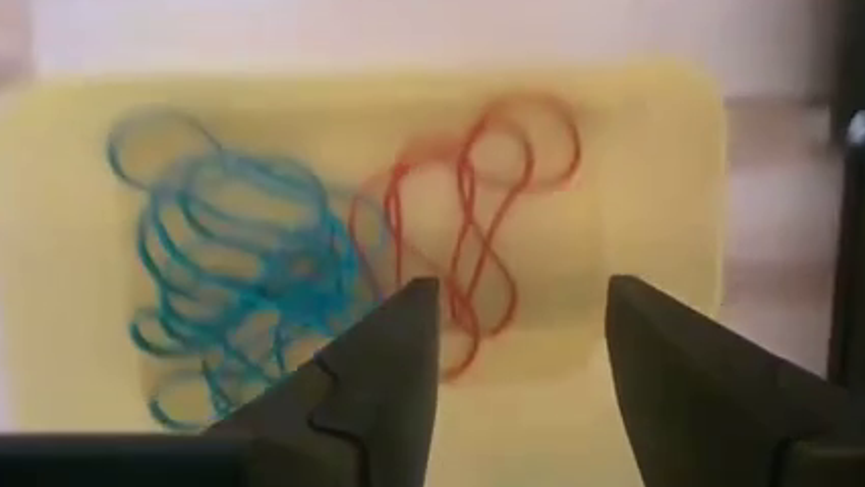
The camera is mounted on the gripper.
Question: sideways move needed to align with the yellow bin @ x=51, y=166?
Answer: The horizontal offset in the image from the tool tip to the yellow bin @ x=51, y=166 is 143 mm to the left.

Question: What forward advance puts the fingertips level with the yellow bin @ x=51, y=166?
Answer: The axial distance from the jaws to the yellow bin @ x=51, y=166 is 104 mm.

